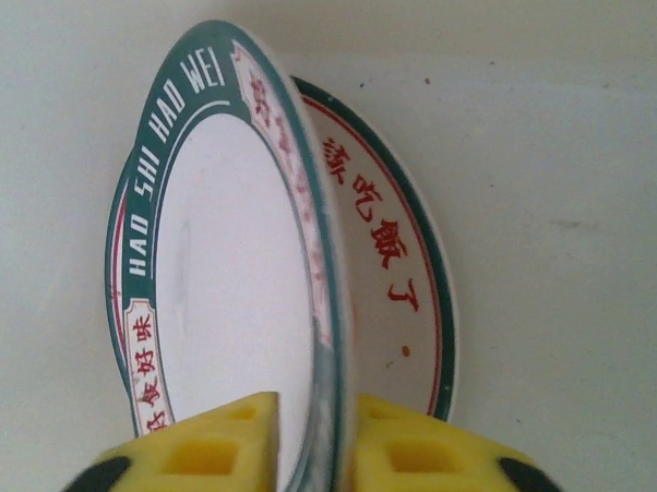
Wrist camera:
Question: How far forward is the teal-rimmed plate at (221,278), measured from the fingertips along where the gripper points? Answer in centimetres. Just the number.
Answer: 7.2

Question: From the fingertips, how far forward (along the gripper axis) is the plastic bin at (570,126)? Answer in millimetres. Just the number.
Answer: 39

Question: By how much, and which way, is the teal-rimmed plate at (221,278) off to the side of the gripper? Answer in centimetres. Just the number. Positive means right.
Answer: -3.5

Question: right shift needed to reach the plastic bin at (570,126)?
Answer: Yes.

